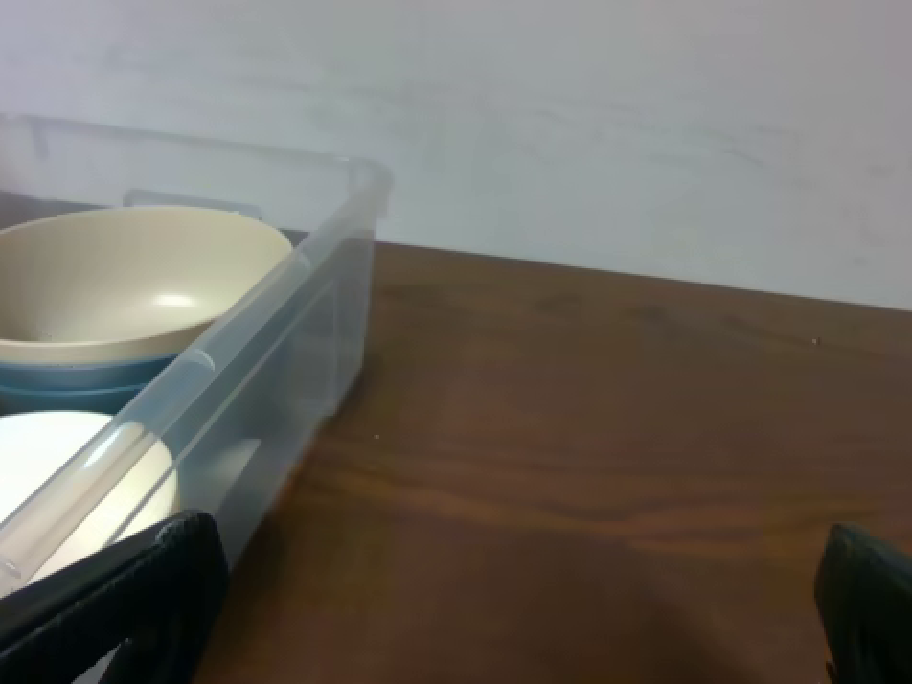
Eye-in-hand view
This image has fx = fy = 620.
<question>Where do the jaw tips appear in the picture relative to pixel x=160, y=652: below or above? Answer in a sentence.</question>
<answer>The jaw tips appear above pixel x=160, y=652 in the picture.</answer>
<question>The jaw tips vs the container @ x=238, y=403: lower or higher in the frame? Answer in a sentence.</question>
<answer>In the frame, the jaw tips appear lower than the container @ x=238, y=403.</answer>
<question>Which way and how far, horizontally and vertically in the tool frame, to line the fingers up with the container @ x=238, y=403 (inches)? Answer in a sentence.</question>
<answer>Move the gripper 3.9 in to the left and 1.7 in down.</answer>
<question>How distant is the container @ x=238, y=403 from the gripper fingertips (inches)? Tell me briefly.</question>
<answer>approx 6.5 in</answer>
